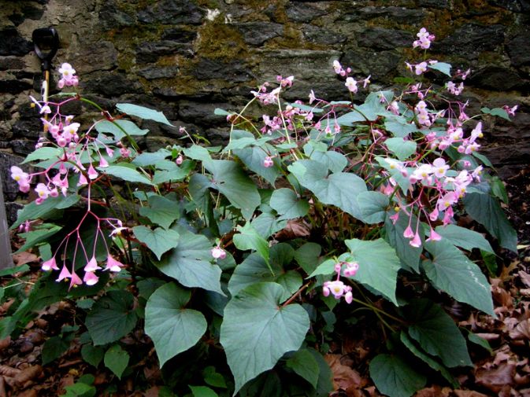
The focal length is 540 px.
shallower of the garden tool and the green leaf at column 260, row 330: The green leaf
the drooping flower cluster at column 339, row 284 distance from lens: 876 mm
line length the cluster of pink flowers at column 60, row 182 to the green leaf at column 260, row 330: 433 mm
